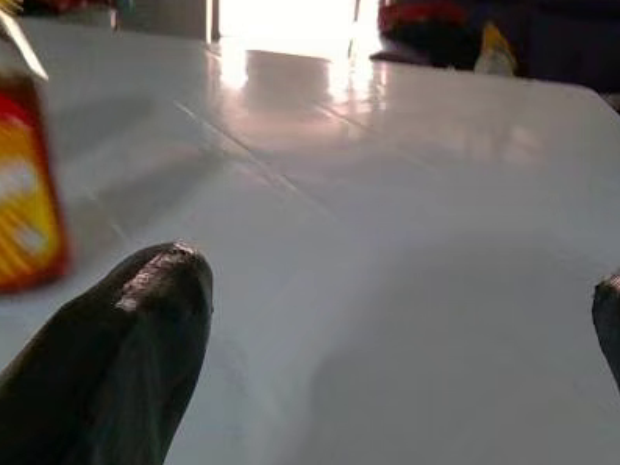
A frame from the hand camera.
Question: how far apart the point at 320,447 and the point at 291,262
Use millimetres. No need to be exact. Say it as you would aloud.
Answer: One hundred twenty-eight millimetres.

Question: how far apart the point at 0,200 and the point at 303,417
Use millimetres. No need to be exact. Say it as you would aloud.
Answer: One hundred forty-one millimetres.

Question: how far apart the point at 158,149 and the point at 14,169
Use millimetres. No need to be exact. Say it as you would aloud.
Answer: Two hundred six millimetres.

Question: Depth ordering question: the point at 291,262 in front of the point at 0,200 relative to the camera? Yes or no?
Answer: No.

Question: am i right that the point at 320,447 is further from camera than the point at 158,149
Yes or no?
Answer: No.

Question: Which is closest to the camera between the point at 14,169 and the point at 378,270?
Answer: The point at 14,169.

